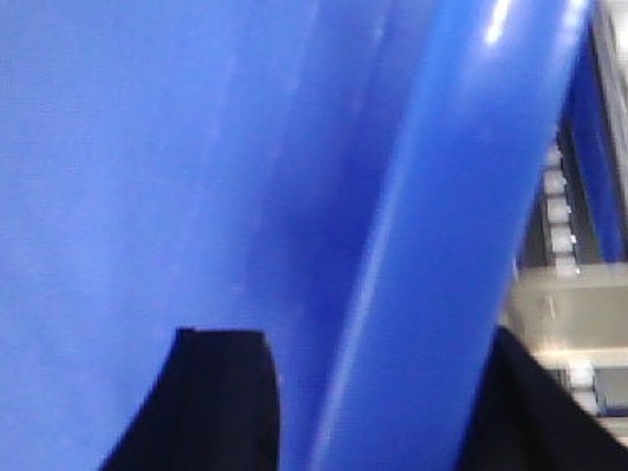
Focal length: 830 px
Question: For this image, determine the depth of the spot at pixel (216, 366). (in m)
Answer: 0.102 m

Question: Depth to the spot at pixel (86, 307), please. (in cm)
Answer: 25.9 cm

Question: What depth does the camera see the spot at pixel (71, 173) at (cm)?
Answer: 26.0 cm

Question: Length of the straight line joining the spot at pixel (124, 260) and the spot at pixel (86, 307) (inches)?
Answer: 0.7 in

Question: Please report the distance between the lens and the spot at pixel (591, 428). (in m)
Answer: 0.089 m

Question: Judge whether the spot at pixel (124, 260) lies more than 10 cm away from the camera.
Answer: yes

